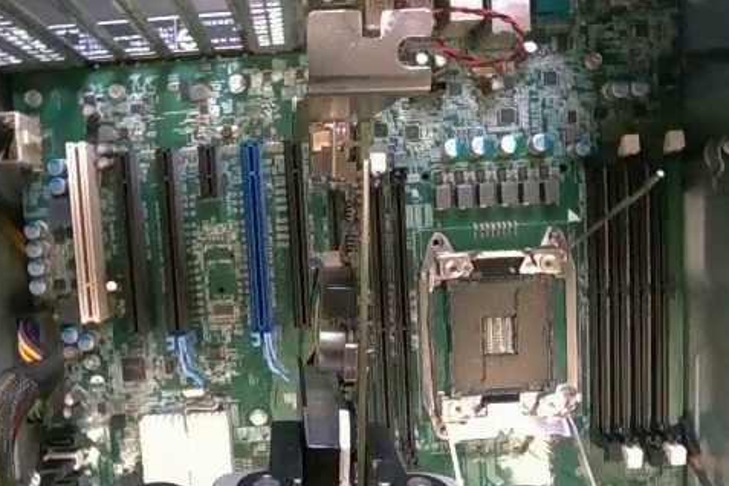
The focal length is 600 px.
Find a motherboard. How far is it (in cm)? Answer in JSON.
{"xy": [194, 234], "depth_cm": 29.7}
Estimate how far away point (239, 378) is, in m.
0.301
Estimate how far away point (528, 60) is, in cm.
28.4
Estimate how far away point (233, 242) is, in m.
0.296
